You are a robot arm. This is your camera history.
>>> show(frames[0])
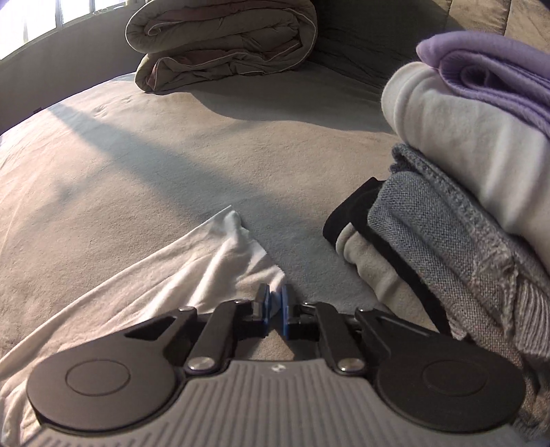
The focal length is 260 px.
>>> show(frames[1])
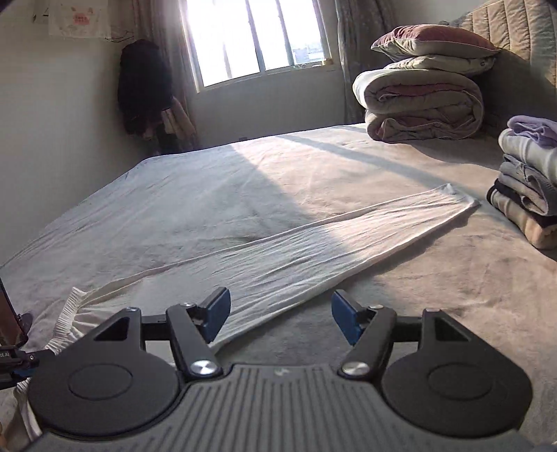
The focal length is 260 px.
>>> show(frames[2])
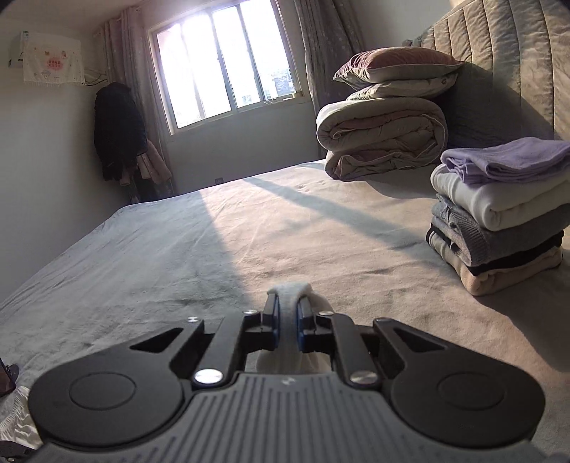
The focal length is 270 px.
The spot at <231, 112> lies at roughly 237.6cm from the camera.
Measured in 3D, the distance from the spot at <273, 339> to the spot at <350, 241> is 43.5cm.
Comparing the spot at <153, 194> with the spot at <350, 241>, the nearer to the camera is the spot at <350, 241>.
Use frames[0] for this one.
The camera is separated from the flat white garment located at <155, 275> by 17.2cm.
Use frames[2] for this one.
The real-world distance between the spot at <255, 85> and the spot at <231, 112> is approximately 37.9cm.
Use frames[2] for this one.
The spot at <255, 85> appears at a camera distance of 235.9cm.
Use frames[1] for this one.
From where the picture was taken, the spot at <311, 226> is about 41.6cm away.
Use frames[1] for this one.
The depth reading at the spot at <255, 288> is 30.9cm.
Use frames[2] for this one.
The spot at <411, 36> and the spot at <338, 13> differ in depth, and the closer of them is the spot at <411, 36>.
